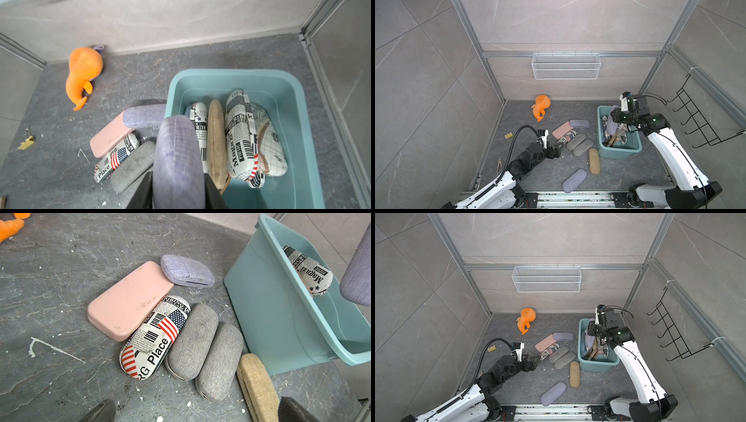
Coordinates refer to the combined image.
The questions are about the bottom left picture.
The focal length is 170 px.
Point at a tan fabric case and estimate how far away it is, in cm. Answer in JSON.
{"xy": [258, 398], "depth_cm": 30.5}
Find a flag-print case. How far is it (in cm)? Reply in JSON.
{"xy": [156, 338], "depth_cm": 26.2}
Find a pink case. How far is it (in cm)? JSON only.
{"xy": [126, 304], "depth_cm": 27.2}
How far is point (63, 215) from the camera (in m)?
0.334
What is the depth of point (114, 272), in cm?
32.5
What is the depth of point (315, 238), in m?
0.663
